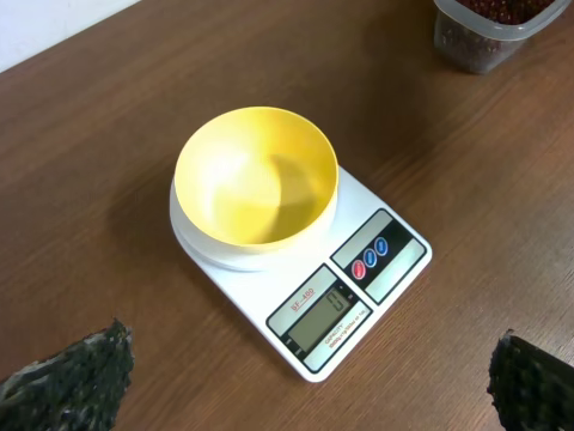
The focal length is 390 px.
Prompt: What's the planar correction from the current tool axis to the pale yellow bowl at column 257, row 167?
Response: Left by 5.1 cm; down by 3.8 cm

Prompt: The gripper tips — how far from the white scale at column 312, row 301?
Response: 21.6 cm

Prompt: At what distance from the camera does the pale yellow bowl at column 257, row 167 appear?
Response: 33.5 cm

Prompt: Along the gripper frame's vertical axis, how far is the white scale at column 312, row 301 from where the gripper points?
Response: Down by 12.4 cm

